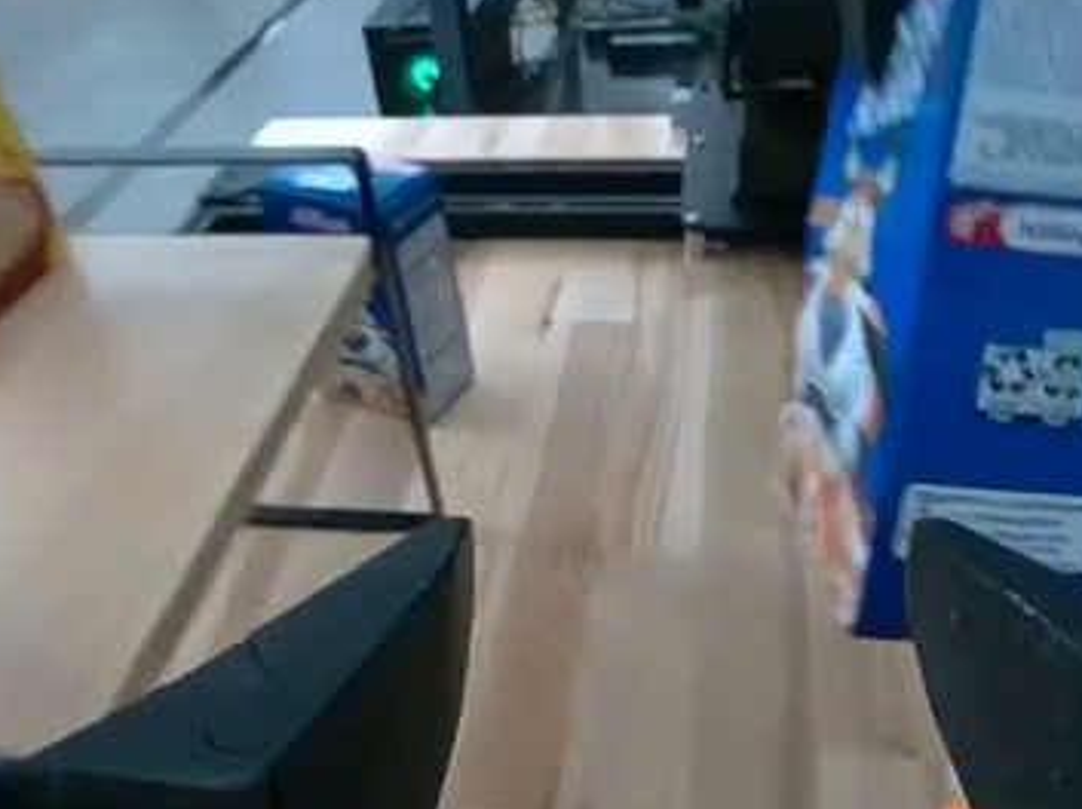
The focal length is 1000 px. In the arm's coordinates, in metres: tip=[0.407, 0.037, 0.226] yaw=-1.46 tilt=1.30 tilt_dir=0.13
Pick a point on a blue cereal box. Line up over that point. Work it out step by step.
Blue cereal box: pixel (1019, 160)
Spot straight below the gripper: below the picture
Gap right in the picture: about 0.048 m
Gap up in the picture: about 0.054 m
Picture right, in the arm's axes = (cos(yaw), sin(yaw)) = (cos(-1.46), sin(-1.46)) = (0.111, -0.994)
Picture up, in the arm's axes = (-sin(yaw), cos(yaw)) = (0.994, 0.111)
Move = gap right * picture right + gap up * picture up = 0.048 * (0.111, -0.994) + 0.054 * (0.994, 0.111) = (0.059, -0.042) m
New position = tip + move = (0.407, 0.037) + (0.059, -0.042) = (0.466, -0.005) m
Distance to move = sqrt(0.059^2 + (-0.042)^2) = 0.072 m
Lined up to begin with (within 0.02 m)? 0.072 >= 0.02, so no
